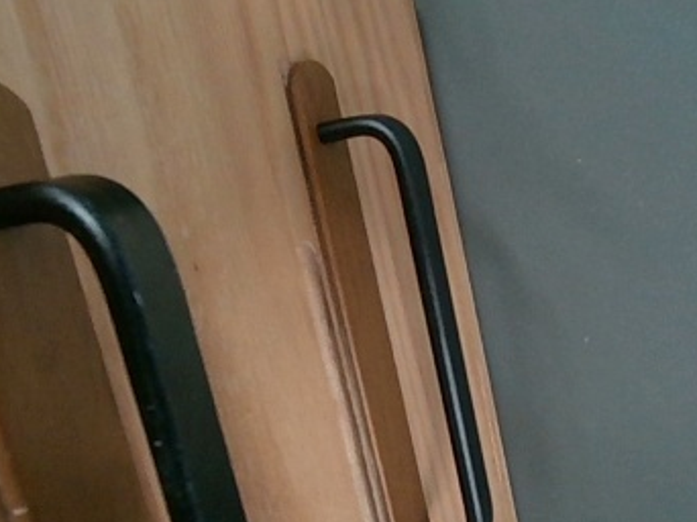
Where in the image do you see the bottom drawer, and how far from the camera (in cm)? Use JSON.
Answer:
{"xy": [345, 19], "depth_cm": 31.2}

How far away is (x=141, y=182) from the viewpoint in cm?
18.8

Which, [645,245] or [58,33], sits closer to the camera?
[58,33]

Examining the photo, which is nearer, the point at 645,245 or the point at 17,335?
the point at 17,335

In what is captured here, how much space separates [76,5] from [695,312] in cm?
30.1

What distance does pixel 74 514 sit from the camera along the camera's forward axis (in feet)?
0.491

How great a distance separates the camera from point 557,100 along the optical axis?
14.53 inches

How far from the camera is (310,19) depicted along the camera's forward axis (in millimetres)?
285

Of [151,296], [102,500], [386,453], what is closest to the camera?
[151,296]

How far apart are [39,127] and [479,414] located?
28.3cm

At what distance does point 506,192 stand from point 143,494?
0.269 m

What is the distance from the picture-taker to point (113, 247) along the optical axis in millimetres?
126

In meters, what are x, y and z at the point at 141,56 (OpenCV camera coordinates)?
(-0.050, -0.049, 0.196)

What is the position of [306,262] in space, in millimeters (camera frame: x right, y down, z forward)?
(-13, 1, 257)

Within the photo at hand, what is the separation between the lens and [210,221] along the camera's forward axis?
21.1cm

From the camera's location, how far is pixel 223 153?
0.726ft

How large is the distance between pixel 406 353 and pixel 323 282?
0.212ft

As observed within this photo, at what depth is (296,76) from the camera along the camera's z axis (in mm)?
265
